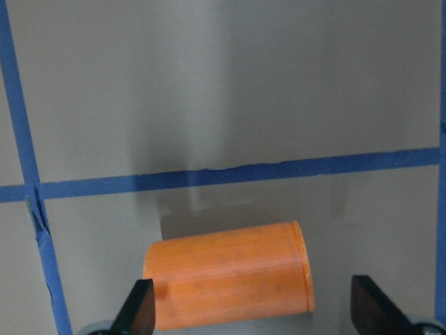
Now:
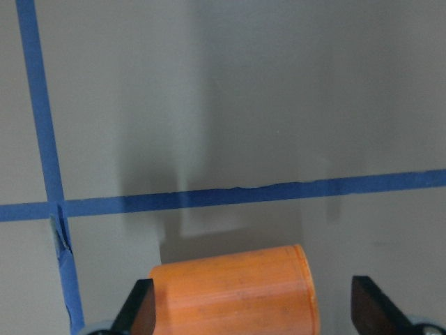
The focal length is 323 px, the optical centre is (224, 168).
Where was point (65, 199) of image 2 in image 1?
[41, 182]
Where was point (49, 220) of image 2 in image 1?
[25, 202]
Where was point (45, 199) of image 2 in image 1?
[22, 182]
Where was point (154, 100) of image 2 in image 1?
[122, 84]
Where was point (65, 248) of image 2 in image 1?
[43, 229]
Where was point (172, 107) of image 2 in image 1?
[139, 90]
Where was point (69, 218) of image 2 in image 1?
[45, 200]
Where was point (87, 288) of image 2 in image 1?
[65, 267]
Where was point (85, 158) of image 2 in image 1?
[58, 141]
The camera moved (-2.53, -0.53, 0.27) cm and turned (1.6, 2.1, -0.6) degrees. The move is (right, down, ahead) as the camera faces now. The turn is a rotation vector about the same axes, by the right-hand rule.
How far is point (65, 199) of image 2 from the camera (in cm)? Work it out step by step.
Match in image 1: (41, 182)
Lens distortion: small
Corrected for the turn = (41, 182) rotated by (-1.6, -2.1, 0.6) degrees = (25, 189)
Disparity in x = 25 − 65 = -40 px
Pixels from centre = 25 − 224 = -199 px
Depth = (focal length × move right − pixels from centre × move ahead) ÷ disparity = (323 × (-2.53) − (-199) × 0.27) ÷ (-40) = (-817.19 − (-53.73)) ÷ (-40) = -763.46 ÷ (-40) = 19.1 cm
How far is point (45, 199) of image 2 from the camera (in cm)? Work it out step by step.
Match in image 1: (22, 182)
Lens distortion: small
Corrected for the turn = (22, 182) rotated by (-1.6, -2.1, 0.6) degrees = (5, 189)
Disparity in x = 5 − 45 = -40 px
Pixels from centre = 5 − 224 = -219 px
Depth = (focal length × move right − pixels from centre × move ahead) ÷ disparity = (323 × (-2.53) − (-219) × 0.27) ÷ (-40) = (-817.19 − (-59.13)) ÷ (-40) = -758.06 ÷ (-40) = 19.0 cm
